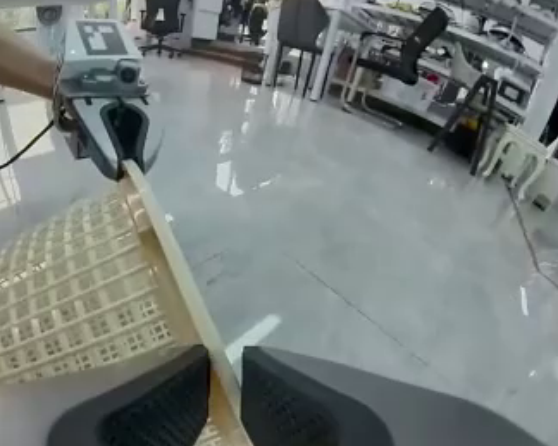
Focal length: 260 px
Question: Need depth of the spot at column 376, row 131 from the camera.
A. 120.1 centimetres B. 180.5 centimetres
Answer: B.

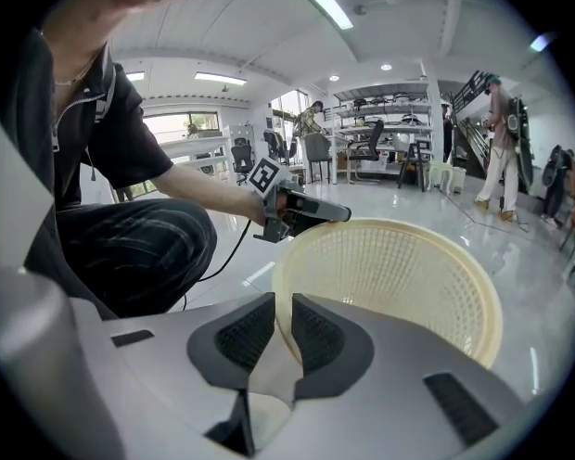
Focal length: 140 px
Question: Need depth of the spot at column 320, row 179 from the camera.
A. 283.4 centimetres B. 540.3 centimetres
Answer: A.

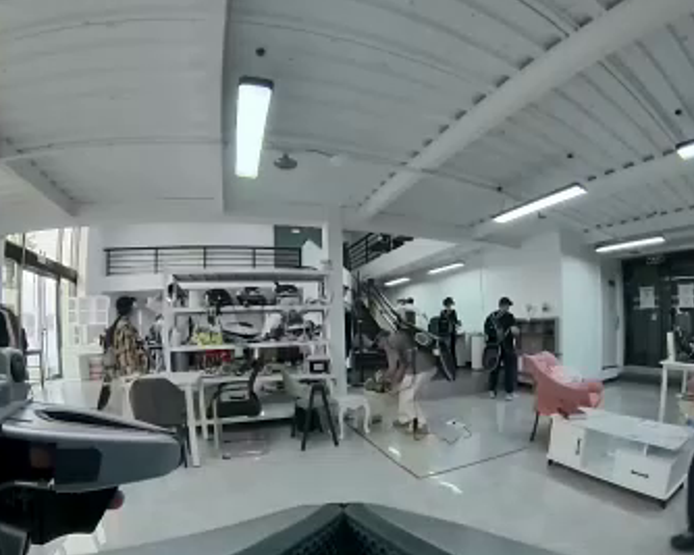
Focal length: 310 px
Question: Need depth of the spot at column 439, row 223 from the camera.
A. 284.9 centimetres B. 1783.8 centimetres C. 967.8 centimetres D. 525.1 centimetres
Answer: D.

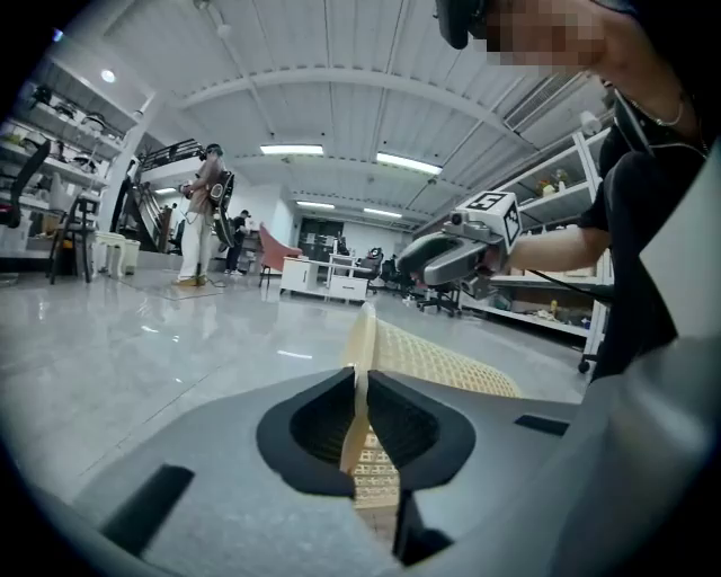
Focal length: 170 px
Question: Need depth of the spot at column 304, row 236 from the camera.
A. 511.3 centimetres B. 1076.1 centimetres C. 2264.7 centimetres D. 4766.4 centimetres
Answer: A.

